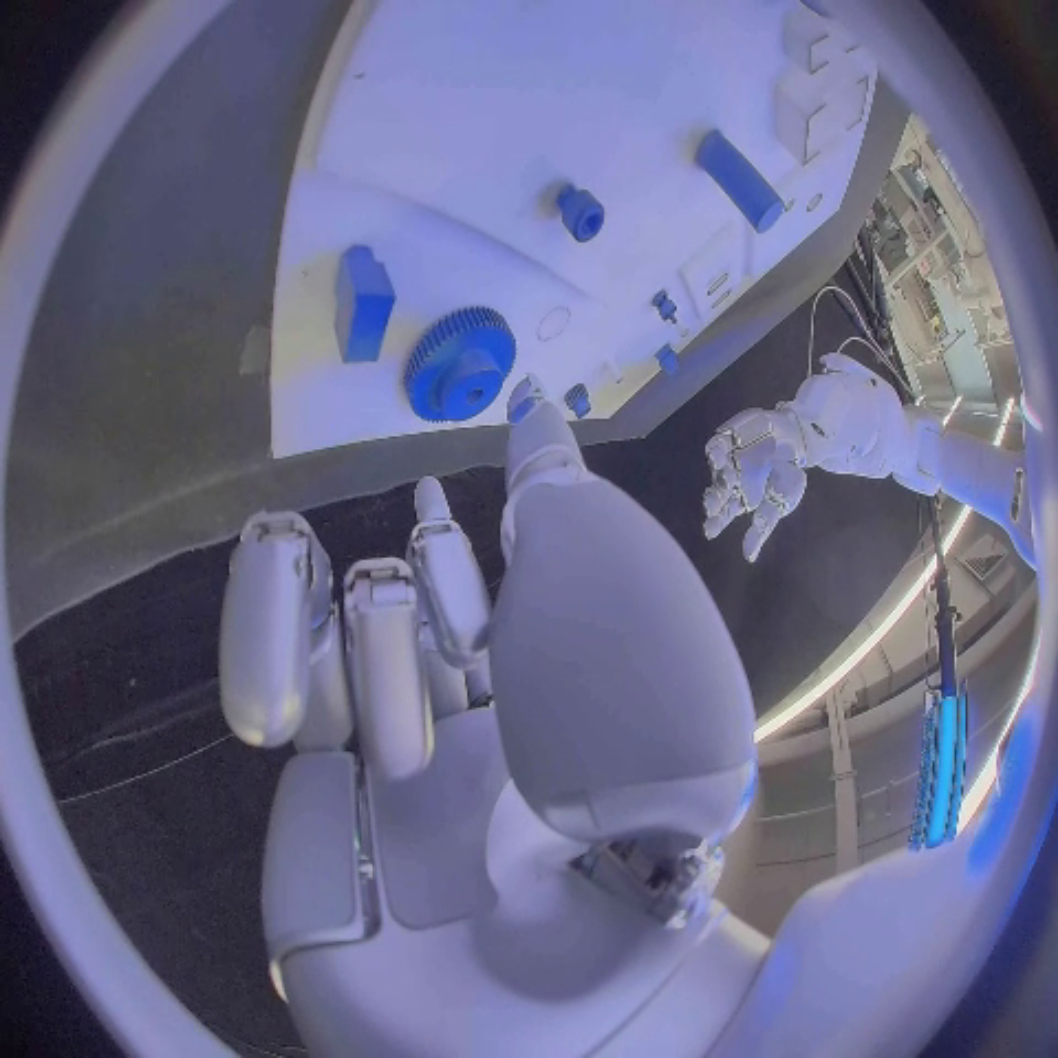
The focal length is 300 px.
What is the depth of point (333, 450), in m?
0.154
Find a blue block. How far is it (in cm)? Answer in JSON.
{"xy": [364, 292], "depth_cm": 6.6}
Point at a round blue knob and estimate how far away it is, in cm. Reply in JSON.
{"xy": [583, 214], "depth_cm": 7.5}
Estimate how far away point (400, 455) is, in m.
0.203
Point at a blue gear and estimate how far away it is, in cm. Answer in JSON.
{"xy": [461, 364], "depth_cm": 12.7}
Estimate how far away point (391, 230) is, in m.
0.073
